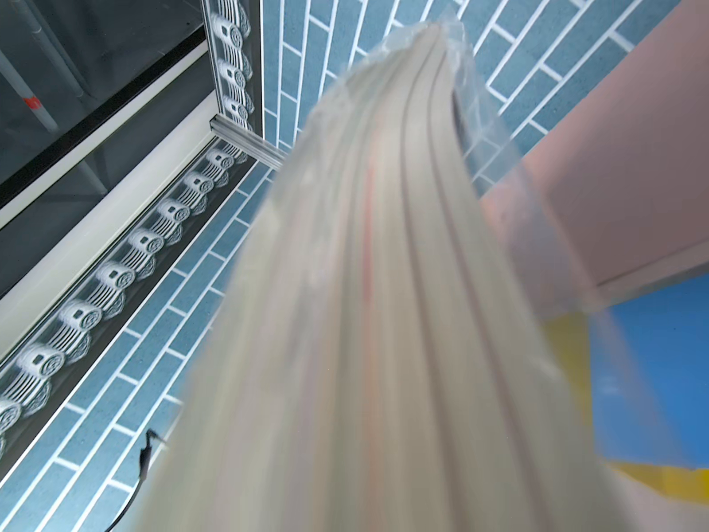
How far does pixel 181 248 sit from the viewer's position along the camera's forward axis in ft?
2.096

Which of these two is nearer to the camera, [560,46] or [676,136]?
[676,136]

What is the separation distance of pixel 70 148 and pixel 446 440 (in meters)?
2.248

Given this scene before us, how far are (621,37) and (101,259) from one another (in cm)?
85.7

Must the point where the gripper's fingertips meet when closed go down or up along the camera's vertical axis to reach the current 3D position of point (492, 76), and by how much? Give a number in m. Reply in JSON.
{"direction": "up", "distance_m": 0.313}

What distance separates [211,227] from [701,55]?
0.718m

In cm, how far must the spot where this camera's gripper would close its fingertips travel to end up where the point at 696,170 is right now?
19.2

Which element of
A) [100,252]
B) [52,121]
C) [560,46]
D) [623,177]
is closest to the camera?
[623,177]

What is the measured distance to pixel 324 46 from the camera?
51.4 cm

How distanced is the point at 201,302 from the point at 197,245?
116mm

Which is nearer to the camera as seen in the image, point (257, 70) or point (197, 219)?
point (257, 70)

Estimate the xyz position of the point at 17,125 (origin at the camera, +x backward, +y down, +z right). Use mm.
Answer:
(-1601, -628, -1607)

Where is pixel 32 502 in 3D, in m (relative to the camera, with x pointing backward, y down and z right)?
(-0.452, 0.315, -0.459)

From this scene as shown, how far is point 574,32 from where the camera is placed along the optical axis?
35.8 centimetres

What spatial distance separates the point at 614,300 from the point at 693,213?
50mm

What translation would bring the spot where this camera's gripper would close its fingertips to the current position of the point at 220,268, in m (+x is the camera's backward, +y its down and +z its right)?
(-0.552, -0.046, -0.280)

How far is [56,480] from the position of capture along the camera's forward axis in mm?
465

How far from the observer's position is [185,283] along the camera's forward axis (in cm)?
61.5

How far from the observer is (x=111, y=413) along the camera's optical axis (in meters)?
0.509

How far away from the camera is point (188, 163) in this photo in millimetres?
718

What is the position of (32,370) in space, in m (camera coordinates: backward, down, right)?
(-0.507, 0.154, -0.505)

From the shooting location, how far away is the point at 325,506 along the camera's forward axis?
0.067 m

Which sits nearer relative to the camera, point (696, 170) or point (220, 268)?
point (696, 170)

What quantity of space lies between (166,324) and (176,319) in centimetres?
1.7

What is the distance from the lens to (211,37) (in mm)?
594

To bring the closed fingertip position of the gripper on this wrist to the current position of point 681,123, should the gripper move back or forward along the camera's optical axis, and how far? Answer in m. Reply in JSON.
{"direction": "forward", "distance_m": 0.063}

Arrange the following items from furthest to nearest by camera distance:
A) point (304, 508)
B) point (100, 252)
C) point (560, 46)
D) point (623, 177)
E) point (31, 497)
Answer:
point (100, 252)
point (31, 497)
point (560, 46)
point (623, 177)
point (304, 508)
